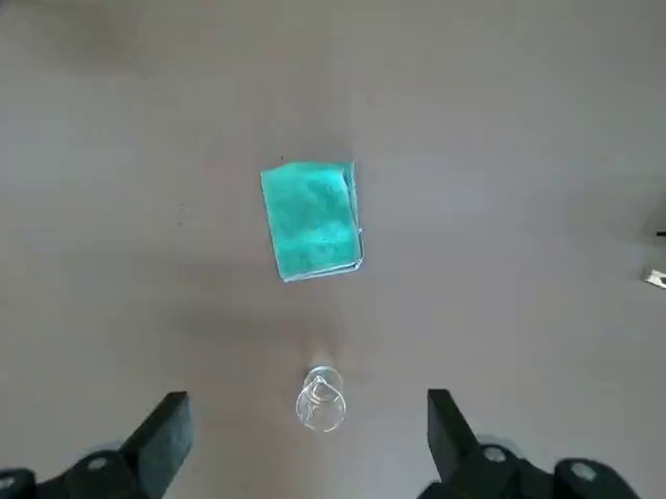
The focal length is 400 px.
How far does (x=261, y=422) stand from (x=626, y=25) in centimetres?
70.4

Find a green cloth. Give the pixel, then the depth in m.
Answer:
(310,220), 0.520 m

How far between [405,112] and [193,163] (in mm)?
286

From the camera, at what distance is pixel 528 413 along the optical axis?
1.786ft

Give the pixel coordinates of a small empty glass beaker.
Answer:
[318, 400]

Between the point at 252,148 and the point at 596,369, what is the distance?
1.795ft

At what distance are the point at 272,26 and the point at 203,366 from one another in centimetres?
46.1

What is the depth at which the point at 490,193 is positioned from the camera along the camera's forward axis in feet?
1.72

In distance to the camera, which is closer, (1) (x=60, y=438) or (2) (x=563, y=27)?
(2) (x=563, y=27)

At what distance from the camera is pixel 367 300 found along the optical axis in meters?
0.54

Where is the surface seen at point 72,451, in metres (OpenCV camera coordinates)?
(-0.370, 0.283, 0.564)

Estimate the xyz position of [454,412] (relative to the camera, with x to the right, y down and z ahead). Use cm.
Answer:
(3.7, 5.0, 12.4)

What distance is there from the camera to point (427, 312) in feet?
1.77

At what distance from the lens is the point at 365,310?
0.54 m

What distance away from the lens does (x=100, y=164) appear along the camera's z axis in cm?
53.5

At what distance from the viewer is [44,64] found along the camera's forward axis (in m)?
0.53

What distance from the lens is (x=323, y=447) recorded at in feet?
1.82

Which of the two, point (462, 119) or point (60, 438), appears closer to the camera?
point (462, 119)
